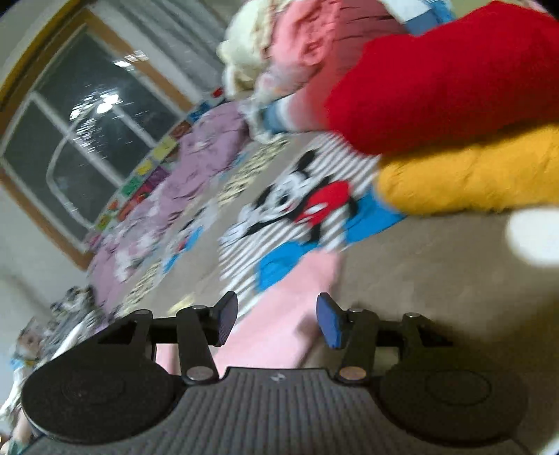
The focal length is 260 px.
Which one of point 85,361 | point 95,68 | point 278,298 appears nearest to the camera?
point 85,361

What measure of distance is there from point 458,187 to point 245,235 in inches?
12.87

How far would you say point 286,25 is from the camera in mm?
365

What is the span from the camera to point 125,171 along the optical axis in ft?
5.071

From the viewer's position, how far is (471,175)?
4.62 inches

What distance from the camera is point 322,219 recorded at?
0.278 m

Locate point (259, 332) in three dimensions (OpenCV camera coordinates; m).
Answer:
(-0.014, 0.078, 0.201)

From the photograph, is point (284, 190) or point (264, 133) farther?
point (264, 133)

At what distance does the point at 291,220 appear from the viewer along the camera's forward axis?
33.1 cm

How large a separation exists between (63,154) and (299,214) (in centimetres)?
198.7

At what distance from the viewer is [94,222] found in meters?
1.567

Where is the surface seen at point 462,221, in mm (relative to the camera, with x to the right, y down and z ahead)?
(124, -10, 141)

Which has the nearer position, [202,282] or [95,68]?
[202,282]

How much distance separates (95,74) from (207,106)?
95.3cm

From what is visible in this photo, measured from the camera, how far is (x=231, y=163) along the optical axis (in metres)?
1.207

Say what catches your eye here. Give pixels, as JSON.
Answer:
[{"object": "window", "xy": [87, 139]}]

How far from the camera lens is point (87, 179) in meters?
1.480

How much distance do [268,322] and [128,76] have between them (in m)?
1.963
